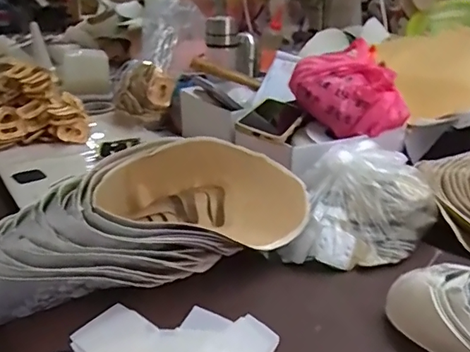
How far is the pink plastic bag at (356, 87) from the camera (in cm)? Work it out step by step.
Edges: (302, 108), (395, 74)
Actual size ≈ 16.1 cm
Size in pixels = √((395 − 302)² + (108 − 74)²) = 99 px
Focal length ≈ 490 px
Depth = focal length × actual size / size in pixels = 490 × 16.1 / 99 = 79.7 cm
